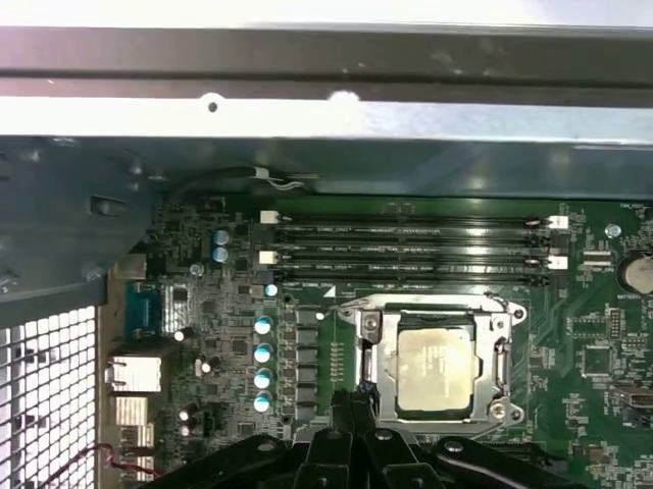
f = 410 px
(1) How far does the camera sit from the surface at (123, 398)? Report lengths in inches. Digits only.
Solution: 7.6
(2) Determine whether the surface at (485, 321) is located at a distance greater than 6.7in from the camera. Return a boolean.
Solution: True
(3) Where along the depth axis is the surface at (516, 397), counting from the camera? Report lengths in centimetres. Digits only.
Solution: 22.4
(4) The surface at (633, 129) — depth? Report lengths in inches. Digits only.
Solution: 2.8
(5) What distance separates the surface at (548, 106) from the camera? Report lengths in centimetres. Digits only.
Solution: 7.1
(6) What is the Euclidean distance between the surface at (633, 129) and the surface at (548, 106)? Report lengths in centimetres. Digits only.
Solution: 1.6
